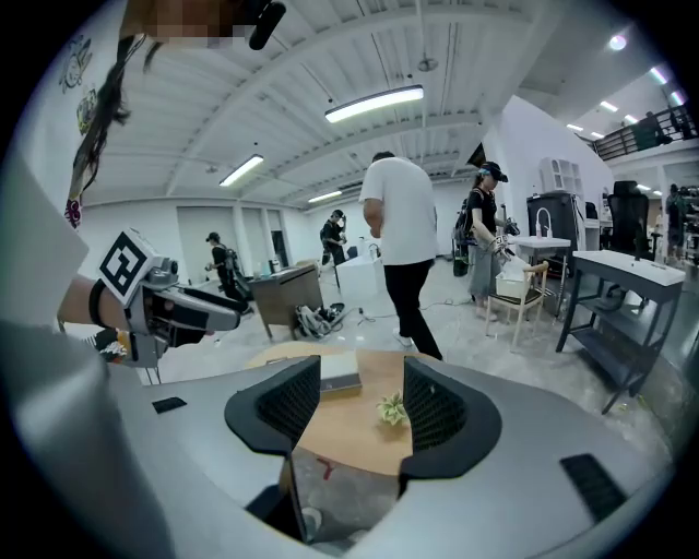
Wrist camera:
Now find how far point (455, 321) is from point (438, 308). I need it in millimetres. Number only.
370
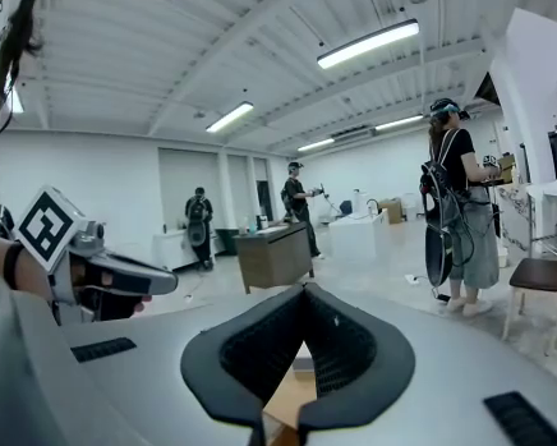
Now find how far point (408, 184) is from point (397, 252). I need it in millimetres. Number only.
2693
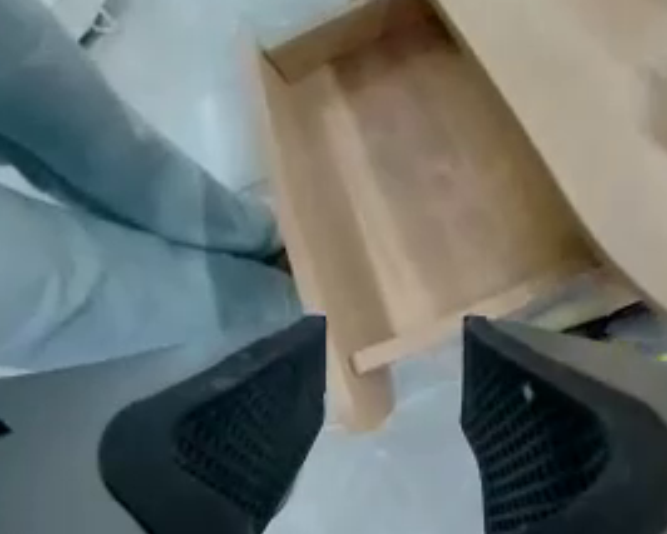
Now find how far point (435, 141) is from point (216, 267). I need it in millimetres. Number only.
343
